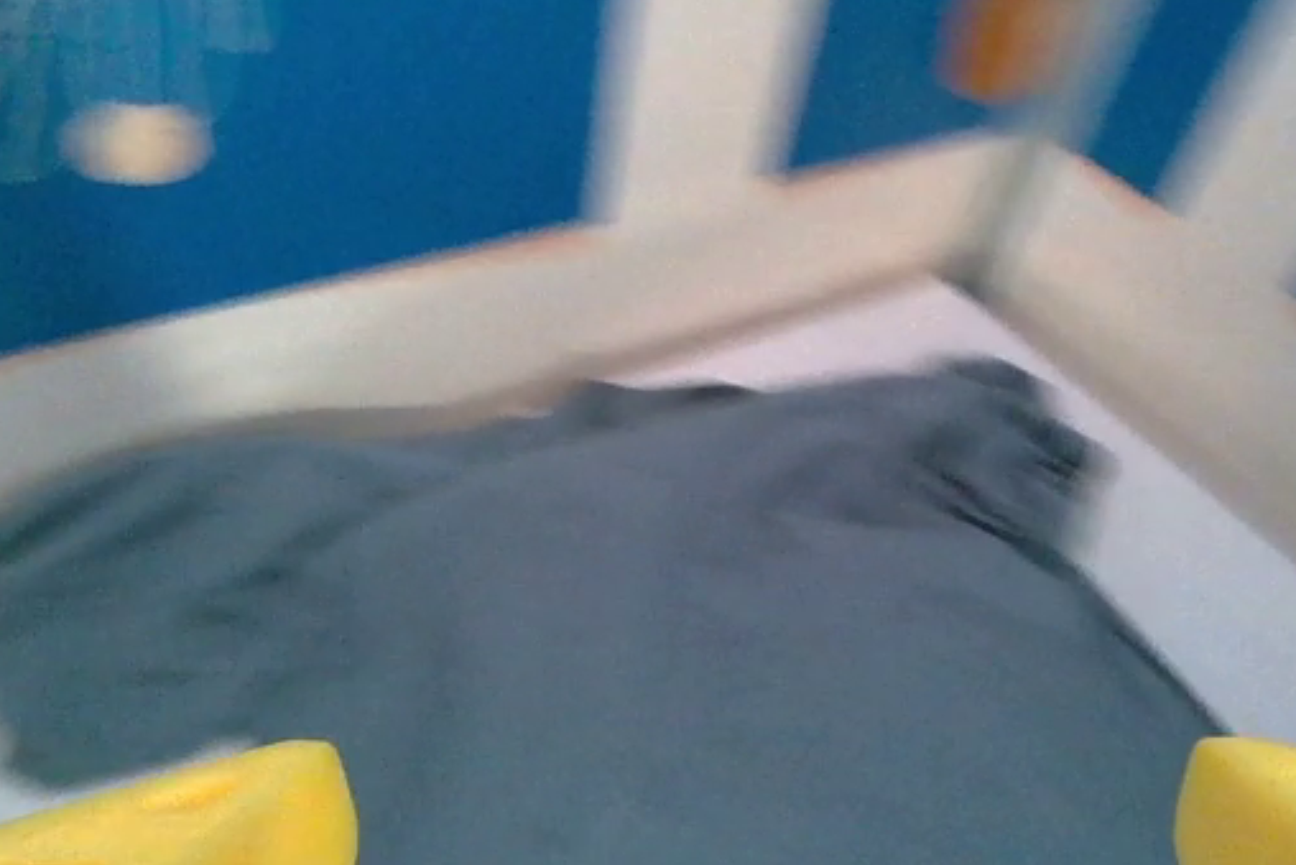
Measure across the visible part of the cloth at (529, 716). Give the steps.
True size ≈ 58.7 cm
Edges: (13, 734), (1188, 694)
Apparent size = sqrt((1188 - 13)^2 + (734 - 694)^2) = 1176 px
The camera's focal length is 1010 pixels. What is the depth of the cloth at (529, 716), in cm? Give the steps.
Depth = focal length * true size / apparent size = 1010 * 58.7 / 1176 = 50.4 cm
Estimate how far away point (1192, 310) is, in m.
0.756
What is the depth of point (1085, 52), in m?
0.746
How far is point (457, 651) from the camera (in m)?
0.501
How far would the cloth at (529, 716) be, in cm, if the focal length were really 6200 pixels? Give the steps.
Depth = focal length * true size / apparent size = 6200 * 58.7 / 1176 = 309.5 cm
